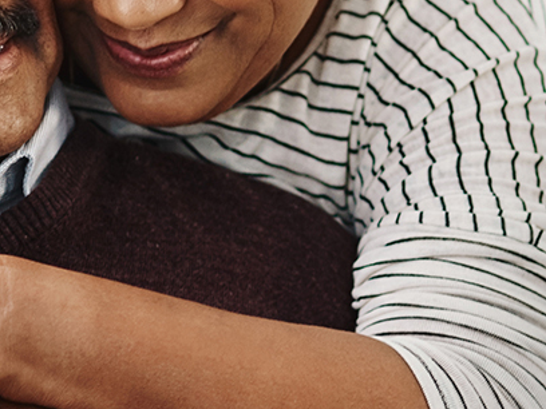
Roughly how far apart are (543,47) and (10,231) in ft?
1.19

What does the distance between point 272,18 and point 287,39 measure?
3cm

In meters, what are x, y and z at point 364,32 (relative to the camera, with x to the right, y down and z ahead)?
(0.06, -0.11, 1.11)

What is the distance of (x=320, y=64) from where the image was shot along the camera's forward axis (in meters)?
1.12

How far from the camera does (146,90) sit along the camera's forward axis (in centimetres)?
108

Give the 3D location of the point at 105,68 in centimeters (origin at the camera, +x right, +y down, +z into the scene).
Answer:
(-11, -9, 109)

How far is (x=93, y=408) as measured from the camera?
0.94 m

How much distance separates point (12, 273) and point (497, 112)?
316 mm

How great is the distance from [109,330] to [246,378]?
78 millimetres

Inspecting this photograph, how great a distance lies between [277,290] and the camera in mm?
1055

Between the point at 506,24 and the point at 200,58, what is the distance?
0.66 feet

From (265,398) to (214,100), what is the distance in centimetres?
23

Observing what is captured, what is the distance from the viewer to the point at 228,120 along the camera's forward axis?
3.73ft

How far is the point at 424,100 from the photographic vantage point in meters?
1.07

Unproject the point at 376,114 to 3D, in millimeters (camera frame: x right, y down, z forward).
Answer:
(68, -59, 1092)

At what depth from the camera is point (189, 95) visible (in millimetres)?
1069

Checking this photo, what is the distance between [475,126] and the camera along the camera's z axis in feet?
3.43

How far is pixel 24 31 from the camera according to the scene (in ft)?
3.42
